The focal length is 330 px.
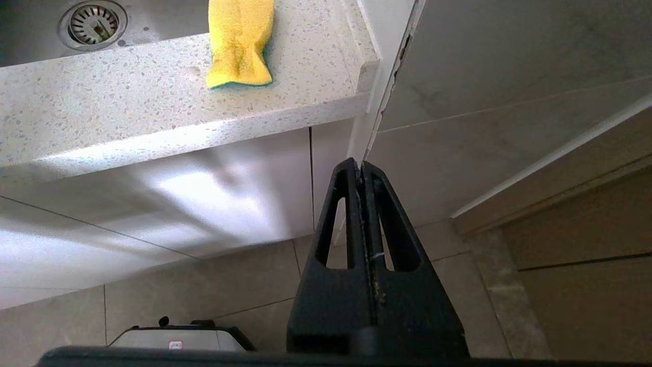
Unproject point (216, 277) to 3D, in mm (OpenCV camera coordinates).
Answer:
(-389, 322, 1134)

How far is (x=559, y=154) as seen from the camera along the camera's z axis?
0.700m

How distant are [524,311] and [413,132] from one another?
1089mm

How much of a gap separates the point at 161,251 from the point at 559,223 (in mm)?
1063

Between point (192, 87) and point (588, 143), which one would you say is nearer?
point (192, 87)

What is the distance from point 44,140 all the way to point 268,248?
92.4 centimetres

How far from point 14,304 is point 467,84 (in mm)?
1471

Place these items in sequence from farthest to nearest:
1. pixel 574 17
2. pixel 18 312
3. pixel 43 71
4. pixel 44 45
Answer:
pixel 18 312
pixel 44 45
pixel 43 71
pixel 574 17

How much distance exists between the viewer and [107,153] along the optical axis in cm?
30.0

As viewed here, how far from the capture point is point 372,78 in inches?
11.47

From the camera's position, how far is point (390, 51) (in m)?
0.251

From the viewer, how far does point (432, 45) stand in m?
0.237

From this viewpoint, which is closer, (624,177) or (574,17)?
(574,17)

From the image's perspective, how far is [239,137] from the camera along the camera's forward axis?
1.066 ft

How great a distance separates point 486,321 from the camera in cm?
113.7

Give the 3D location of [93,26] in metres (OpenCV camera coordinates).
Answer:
(-0.457, -0.309, 0.630)

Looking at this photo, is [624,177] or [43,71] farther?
[624,177]

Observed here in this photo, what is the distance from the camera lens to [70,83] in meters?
0.306

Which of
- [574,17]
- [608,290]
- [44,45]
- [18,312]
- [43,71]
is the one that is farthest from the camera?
[18,312]

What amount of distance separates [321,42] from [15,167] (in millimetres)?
300

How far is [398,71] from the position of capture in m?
0.259

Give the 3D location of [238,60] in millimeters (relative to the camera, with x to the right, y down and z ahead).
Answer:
(-81, -112, 295)

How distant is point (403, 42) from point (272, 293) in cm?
104.0
